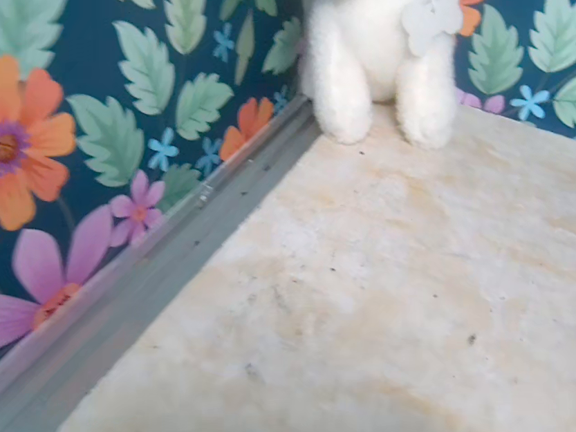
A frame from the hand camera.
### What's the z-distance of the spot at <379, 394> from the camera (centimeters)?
approximately 24.4 cm

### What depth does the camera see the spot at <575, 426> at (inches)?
approximately 9.3 in

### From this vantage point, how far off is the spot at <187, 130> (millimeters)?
approximately 382 mm

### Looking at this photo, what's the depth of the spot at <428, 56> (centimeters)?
approximately 39.6 cm

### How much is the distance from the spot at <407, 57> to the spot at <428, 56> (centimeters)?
approximately 1.7 cm

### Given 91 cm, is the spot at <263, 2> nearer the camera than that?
yep

